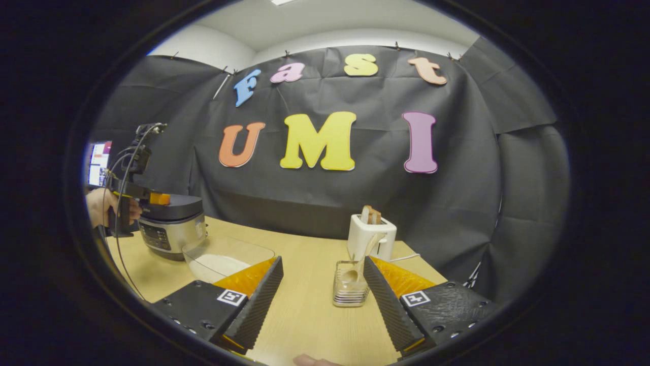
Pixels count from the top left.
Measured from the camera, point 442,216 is 23.3 inches away.
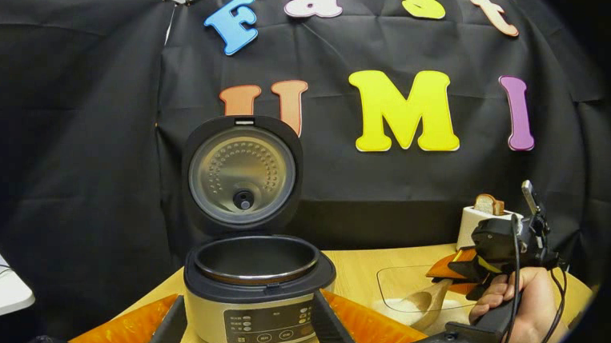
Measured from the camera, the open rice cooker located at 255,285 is 10.4 inches away.
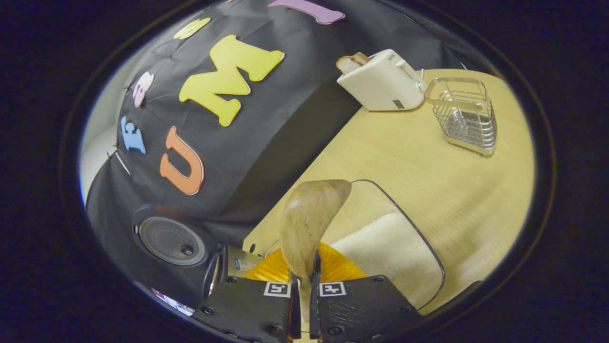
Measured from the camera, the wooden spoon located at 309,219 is 3.2 inches away.
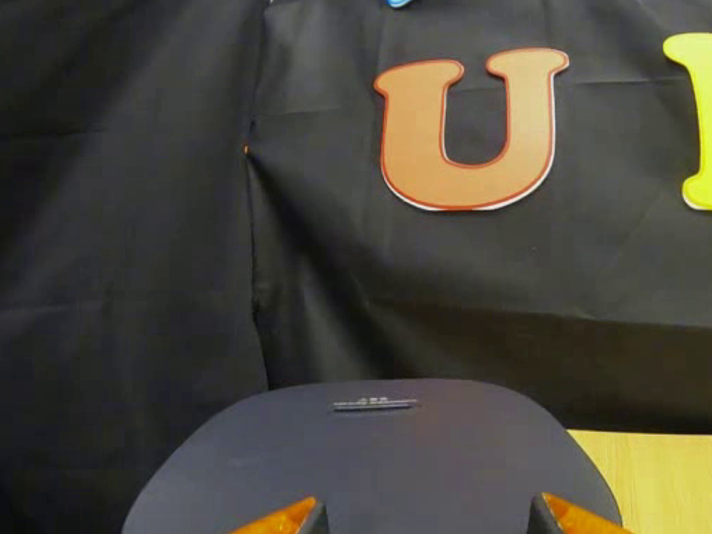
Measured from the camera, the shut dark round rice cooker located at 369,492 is 5.8 inches away.
